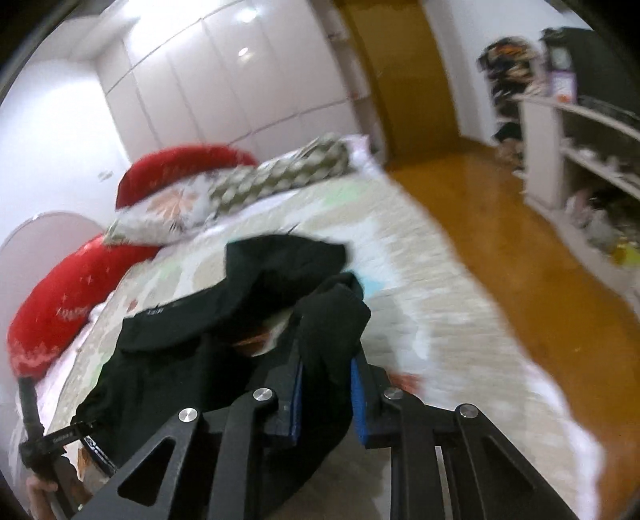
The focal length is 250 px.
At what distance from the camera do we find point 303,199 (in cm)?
52.9

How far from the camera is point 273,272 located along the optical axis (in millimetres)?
248

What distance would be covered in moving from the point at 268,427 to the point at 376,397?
37 millimetres

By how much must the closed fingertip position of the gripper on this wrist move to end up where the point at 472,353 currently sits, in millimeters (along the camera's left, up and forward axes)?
(-124, -21, 43)

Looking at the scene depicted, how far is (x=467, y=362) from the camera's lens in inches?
6.58

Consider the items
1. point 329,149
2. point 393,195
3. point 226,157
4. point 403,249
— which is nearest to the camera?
point 403,249

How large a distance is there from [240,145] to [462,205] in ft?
5.876

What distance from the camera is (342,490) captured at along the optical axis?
0.121 meters

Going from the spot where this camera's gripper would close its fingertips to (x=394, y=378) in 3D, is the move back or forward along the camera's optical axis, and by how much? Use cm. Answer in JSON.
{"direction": "forward", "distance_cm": 4.8}

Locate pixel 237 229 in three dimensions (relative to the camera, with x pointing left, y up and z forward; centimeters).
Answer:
(19.3, 12.4, 53.7)

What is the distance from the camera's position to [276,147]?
183.3 centimetres

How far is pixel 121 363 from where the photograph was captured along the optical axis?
279mm

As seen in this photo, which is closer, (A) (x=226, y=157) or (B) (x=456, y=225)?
(A) (x=226, y=157)

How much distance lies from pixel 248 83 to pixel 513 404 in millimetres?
2283

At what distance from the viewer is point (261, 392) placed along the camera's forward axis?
3.02 inches

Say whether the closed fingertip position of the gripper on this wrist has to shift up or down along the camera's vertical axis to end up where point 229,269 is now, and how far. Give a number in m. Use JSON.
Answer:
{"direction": "up", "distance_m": 0.051}

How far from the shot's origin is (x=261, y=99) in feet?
5.094

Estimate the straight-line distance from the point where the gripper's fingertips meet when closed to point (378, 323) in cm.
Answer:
10.3

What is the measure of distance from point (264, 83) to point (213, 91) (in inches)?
17.42

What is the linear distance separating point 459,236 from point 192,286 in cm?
120.3

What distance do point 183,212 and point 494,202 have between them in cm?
164.5

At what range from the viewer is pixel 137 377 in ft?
0.802

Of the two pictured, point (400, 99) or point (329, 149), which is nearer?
point (329, 149)

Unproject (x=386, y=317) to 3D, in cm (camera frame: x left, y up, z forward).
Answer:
(-6.0, -3.1, 22.2)

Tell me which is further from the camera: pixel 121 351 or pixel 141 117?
pixel 141 117

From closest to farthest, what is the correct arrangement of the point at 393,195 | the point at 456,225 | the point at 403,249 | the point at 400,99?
the point at 403,249, the point at 393,195, the point at 456,225, the point at 400,99

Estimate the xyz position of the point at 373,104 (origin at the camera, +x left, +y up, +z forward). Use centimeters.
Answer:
(-55.1, 189.4, 205.6)
